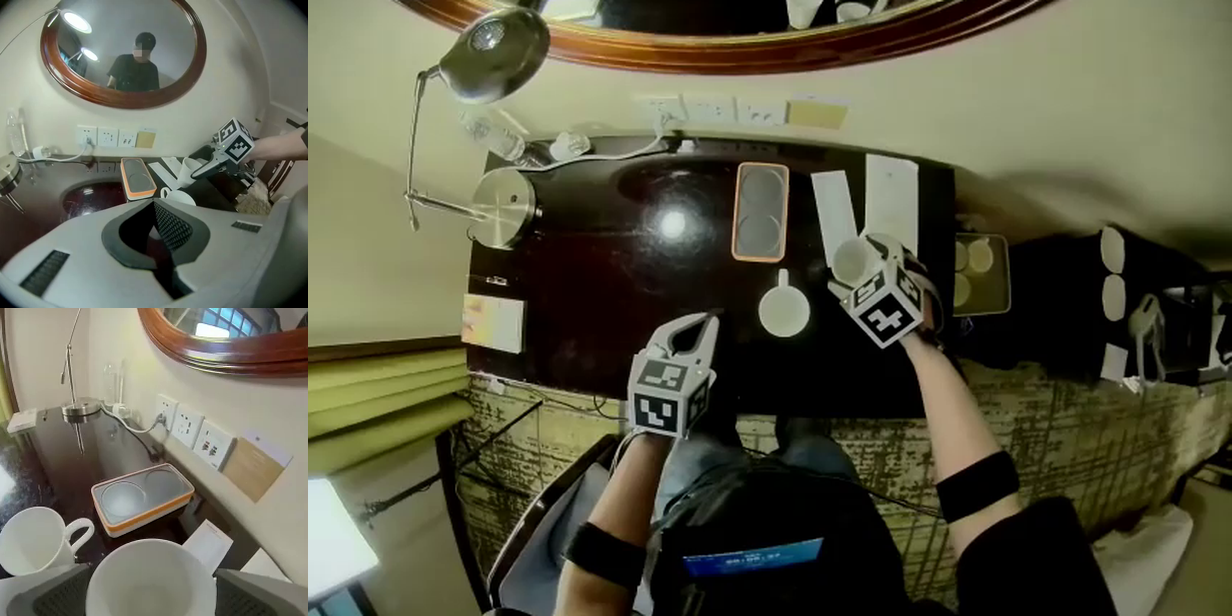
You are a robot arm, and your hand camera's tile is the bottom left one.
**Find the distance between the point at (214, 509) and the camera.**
Approx. 314mm.

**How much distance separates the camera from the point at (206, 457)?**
Approx. 358mm.

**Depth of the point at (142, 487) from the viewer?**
Approx. 282mm.

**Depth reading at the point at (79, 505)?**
Approx. 277mm.

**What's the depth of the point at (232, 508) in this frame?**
Approx. 312mm.

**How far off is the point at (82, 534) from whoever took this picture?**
Approx. 230mm.

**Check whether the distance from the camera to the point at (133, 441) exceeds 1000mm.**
No.

